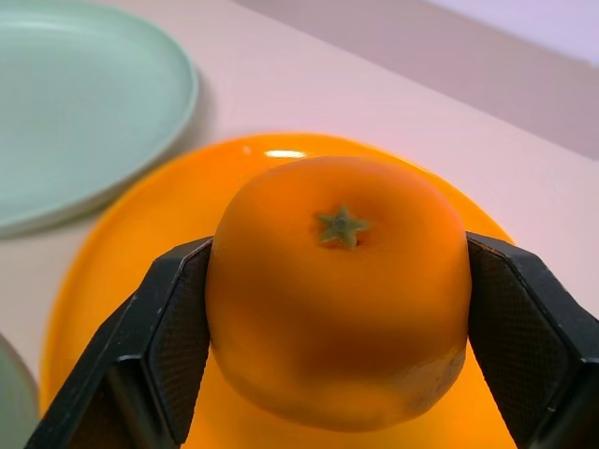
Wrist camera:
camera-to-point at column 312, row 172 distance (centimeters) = 9
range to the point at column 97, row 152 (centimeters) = 20
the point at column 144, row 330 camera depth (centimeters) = 6
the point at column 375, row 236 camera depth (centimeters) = 8
